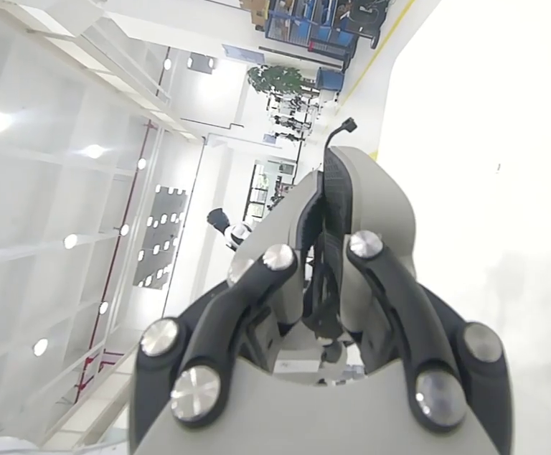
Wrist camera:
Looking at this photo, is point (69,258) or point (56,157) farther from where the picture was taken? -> point (69,258)
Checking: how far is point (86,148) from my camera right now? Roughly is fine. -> around 19 ft
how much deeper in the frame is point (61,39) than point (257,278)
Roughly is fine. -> around 15 ft
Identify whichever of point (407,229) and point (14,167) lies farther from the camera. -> point (14,167)
